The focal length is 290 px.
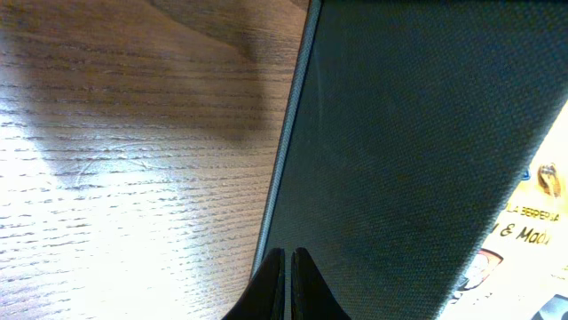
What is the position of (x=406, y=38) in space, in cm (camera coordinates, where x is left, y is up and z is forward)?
(-3.2, 3.2, 7.5)

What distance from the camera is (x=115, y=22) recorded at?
7.9 centimetres

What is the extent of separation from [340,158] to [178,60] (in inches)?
2.43

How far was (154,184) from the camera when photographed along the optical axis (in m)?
0.106

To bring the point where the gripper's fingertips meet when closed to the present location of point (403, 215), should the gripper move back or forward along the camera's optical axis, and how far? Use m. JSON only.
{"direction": "back", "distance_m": 0.018}

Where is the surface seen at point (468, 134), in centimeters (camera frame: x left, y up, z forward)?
(-3.9, 0.6, 6.2)

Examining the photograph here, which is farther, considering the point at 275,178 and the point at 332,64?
the point at 275,178

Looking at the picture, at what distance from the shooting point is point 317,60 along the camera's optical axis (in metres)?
0.108

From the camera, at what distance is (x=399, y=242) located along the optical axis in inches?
3.09

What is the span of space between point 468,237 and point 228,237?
0.101 metres

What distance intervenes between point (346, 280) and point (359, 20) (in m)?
0.085

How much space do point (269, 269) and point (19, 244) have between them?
0.082 m

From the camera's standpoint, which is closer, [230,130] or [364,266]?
[364,266]

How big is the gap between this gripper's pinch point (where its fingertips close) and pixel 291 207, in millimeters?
34

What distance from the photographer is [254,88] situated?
0.357 feet

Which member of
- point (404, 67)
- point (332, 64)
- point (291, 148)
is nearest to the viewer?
point (404, 67)

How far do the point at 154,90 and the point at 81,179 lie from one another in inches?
1.47

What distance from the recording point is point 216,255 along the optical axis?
0.137m

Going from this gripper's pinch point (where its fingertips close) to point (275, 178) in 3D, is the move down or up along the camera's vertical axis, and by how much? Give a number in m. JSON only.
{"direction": "up", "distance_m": 0.026}

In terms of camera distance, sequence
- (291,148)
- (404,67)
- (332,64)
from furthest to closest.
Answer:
(291,148), (332,64), (404,67)

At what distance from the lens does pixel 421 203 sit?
0.073m

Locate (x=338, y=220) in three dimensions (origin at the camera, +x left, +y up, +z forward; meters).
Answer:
(-0.018, -0.021, 0.101)

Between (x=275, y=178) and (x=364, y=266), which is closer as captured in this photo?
(x=364, y=266)

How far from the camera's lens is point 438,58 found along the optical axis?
6.8 cm

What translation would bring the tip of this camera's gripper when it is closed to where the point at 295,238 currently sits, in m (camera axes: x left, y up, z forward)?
(-0.005, 0.000, 0.029)

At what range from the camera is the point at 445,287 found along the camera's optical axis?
2.71 inches

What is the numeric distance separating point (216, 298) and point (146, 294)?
0.037m
